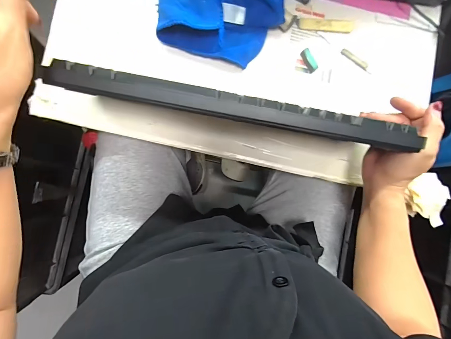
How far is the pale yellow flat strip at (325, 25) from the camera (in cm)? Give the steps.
Edges: (296, 23), (354, 27)
Actual size ≈ 9.9 cm
Apparent size = √((354 − 296)² + (27 − 23)²) = 58 px
Focal length ≈ 270 px
Distance from the camera = focal length × actual size / apparent size = 270 × 9.9 / 58 = 46.1 cm
